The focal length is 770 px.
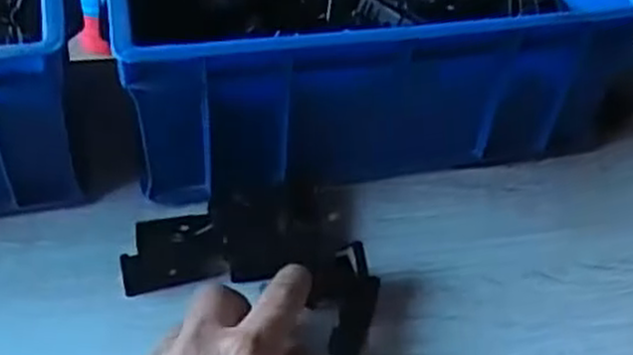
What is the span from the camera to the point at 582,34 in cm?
48.0

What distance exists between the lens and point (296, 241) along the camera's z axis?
0.486m

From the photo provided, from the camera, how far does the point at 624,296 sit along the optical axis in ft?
1.564

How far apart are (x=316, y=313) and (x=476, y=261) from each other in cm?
11.1

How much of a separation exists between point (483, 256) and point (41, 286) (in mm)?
273

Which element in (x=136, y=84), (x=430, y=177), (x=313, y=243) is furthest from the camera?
(x=430, y=177)

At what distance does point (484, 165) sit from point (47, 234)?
0.997 feet

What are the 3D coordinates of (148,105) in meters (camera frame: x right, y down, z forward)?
(-0.098, -0.042, 0.452)

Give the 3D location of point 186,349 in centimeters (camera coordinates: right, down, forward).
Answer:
(-6.0, 7.9, 35.7)

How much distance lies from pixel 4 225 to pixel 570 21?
1.233 ft

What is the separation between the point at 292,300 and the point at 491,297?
0.483 feet

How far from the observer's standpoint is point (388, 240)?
0.501m

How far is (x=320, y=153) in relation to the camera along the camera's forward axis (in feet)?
1.644

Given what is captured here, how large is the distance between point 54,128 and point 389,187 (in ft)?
0.731

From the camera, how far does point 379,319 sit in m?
0.459

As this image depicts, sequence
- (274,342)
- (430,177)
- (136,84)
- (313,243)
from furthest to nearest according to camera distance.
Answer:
(430,177)
(313,243)
(136,84)
(274,342)

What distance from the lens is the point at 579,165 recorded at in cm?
56.5

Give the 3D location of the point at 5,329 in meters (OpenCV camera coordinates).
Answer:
(-0.176, 0.086, 0.441)

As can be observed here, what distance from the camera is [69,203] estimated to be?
19.96 inches

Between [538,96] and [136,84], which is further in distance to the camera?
[538,96]

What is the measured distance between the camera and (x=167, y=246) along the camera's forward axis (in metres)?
0.480

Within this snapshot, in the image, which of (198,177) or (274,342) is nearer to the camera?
(274,342)

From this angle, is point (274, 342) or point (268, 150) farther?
point (268, 150)
